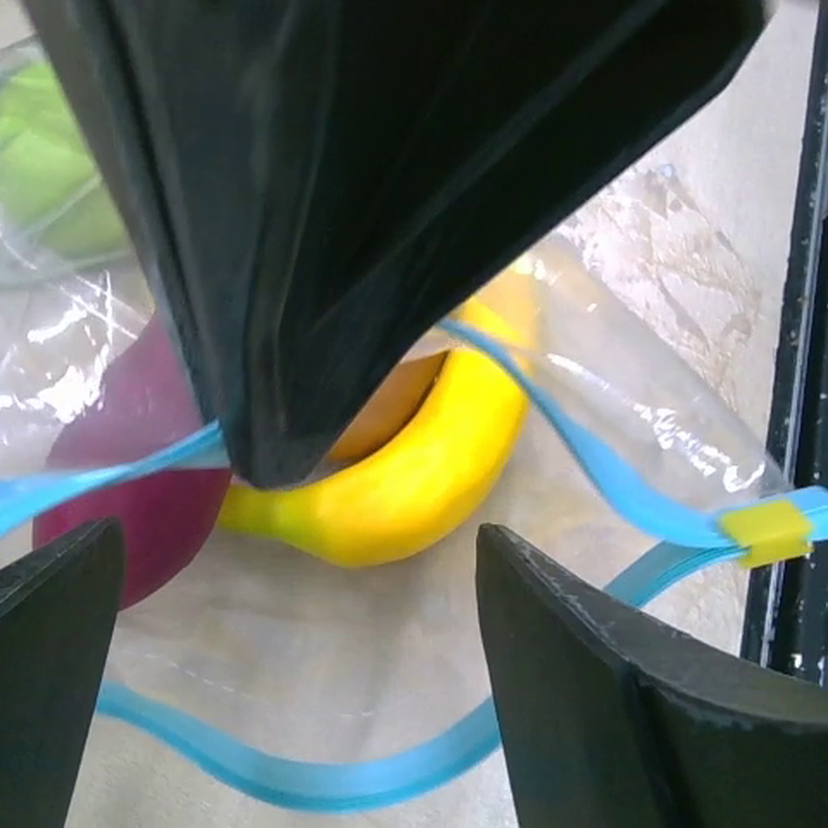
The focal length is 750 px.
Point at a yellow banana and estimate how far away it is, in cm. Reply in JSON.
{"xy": [368, 516], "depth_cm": 22.5}
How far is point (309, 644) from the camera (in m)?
0.246
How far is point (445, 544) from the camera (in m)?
0.264
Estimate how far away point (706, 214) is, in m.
0.342
